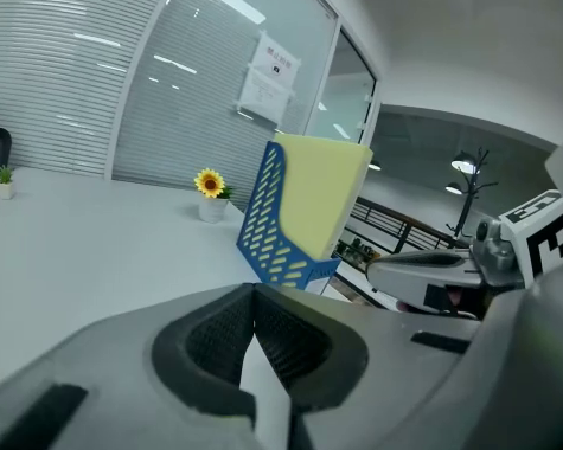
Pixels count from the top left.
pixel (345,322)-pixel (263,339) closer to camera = pixel (345,322)
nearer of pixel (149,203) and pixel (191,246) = pixel (191,246)
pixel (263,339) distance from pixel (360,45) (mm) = 2213
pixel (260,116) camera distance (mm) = 918
